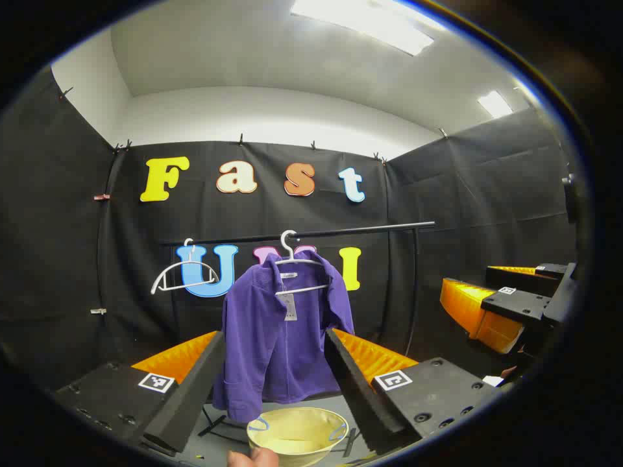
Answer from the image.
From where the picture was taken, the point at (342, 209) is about 1.32 m away.
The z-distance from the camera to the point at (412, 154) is 1.27 m.
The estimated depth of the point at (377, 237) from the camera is 1.35 m.
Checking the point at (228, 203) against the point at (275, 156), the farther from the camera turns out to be the point at (275, 156).
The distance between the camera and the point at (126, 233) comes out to 0.79 m.
